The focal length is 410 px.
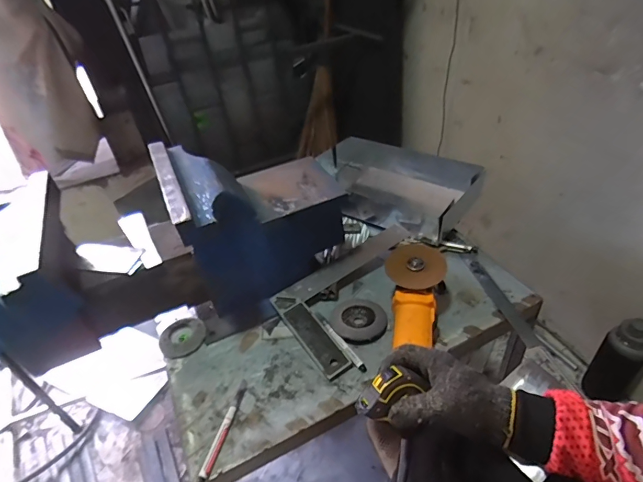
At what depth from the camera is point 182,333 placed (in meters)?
0.711

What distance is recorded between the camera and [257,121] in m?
1.749

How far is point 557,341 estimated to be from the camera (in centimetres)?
120.9

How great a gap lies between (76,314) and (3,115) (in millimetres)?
1127

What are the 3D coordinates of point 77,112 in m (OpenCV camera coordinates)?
(-0.806, -0.427, 1.435)

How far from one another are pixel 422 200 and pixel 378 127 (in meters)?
0.653

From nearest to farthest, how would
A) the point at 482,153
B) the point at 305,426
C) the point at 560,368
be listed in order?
1. the point at 305,426
2. the point at 560,368
3. the point at 482,153

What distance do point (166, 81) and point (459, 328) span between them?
137.8cm

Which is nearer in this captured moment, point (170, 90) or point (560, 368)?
point (560, 368)

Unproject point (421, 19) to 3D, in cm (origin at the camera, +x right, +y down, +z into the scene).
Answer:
(32.6, -71.9, 132.1)

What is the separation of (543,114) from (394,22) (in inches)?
25.28

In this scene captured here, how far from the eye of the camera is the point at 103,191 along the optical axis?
5.097ft

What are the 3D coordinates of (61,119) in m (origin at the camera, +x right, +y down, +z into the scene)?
(-0.843, -0.395, 1.413)

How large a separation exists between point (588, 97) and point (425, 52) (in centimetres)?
53.8

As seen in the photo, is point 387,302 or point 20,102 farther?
point 20,102

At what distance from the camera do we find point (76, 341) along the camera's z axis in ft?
2.060

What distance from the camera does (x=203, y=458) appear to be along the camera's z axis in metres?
0.559

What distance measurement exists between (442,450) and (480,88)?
1.001 metres

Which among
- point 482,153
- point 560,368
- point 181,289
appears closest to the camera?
point 181,289

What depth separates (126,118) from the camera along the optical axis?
153.5 centimetres

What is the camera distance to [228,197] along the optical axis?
61.0 centimetres

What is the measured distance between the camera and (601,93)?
91.4 centimetres

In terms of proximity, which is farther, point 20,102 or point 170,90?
point 170,90
